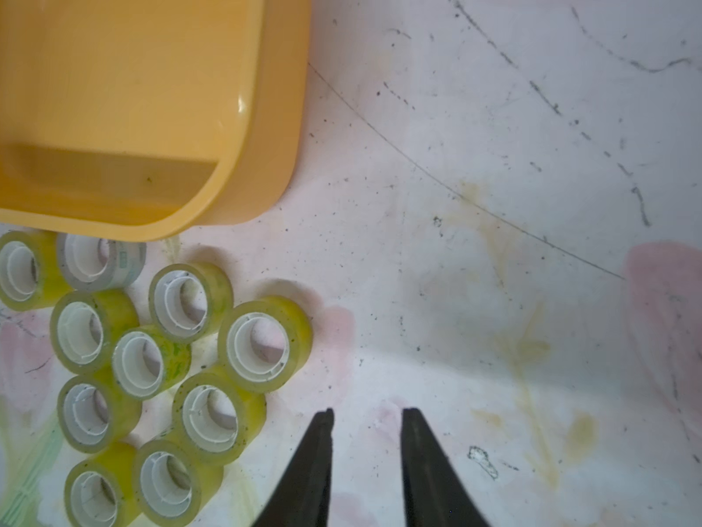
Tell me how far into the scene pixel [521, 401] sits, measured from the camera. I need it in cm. Approximately 14.3 cm.
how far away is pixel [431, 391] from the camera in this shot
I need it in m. Roughly 0.153 m from the viewpoint.
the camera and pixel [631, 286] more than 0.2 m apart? No
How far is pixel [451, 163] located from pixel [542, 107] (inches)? ~1.9 in
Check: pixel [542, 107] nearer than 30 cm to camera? Yes
